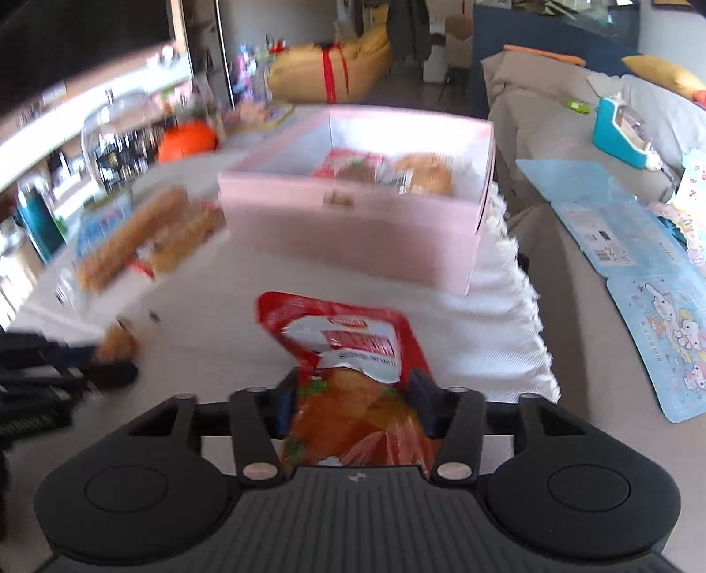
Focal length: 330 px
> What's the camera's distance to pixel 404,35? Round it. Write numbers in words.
one hundred thirty-three centimetres
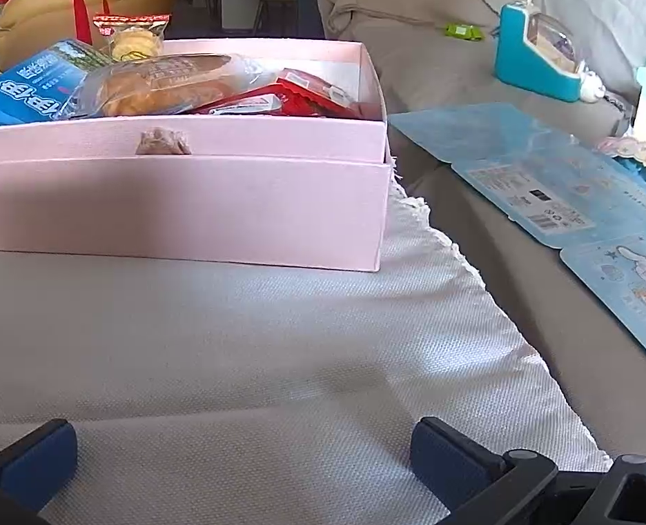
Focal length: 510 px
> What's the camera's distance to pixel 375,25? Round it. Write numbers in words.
one hundred forty-three centimetres
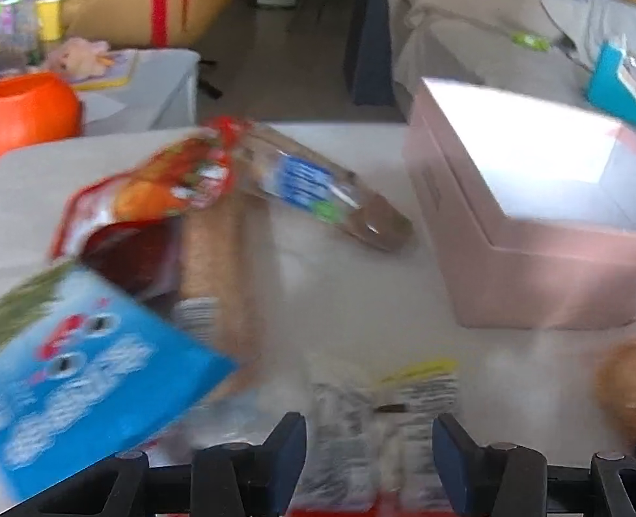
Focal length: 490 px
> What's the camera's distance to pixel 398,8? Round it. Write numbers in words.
one hundred sixty-five centimetres
